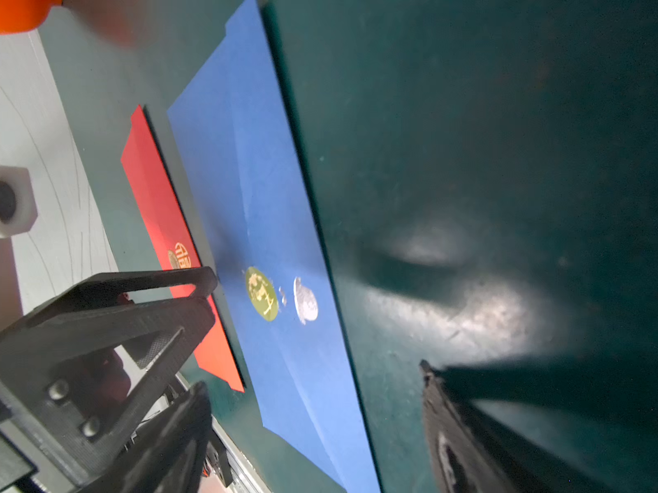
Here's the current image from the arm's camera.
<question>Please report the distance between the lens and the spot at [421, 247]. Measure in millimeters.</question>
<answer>Approximately 85 millimeters.</answer>
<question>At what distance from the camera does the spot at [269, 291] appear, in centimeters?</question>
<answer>Approximately 14.9 centimeters.</answer>
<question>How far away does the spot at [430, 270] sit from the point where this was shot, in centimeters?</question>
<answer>Approximately 8.5 centimeters.</answer>
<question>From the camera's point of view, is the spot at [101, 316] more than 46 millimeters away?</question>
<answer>Yes.</answer>
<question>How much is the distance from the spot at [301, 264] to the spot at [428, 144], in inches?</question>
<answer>Approximately 2.8 inches.</answer>
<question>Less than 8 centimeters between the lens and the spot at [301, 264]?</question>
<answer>No.</answer>
